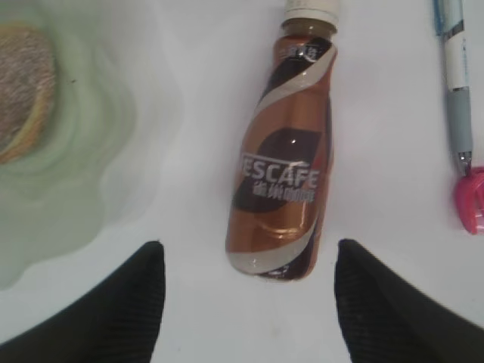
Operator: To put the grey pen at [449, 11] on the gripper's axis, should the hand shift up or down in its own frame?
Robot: Up
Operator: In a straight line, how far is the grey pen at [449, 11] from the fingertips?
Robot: About 20.4 centimeters
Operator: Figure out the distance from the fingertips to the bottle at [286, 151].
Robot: About 9.5 centimeters
